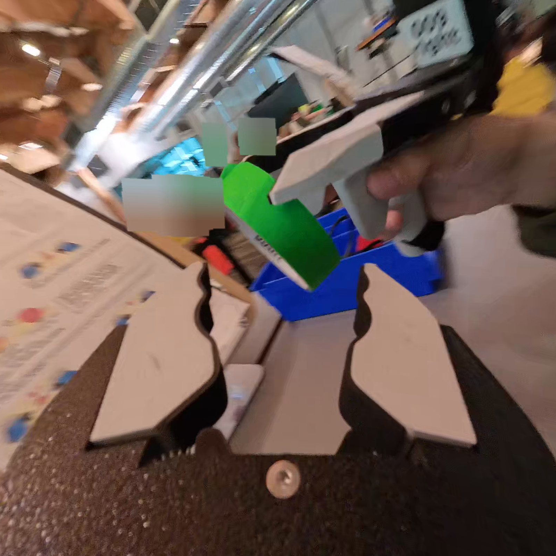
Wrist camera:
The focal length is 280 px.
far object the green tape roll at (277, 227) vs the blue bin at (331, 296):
The blue bin
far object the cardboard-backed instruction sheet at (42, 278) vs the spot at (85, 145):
The spot at (85, 145)
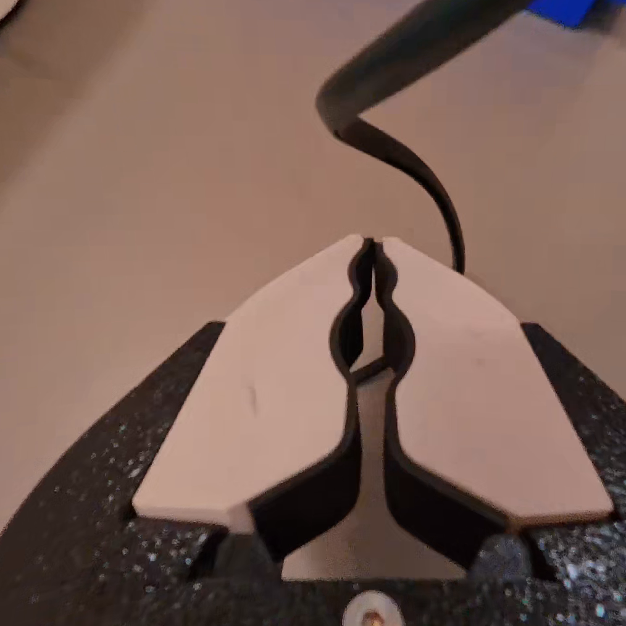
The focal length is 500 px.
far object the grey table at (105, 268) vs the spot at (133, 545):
The grey table at (105, 268)
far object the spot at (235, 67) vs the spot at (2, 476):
The spot at (235, 67)
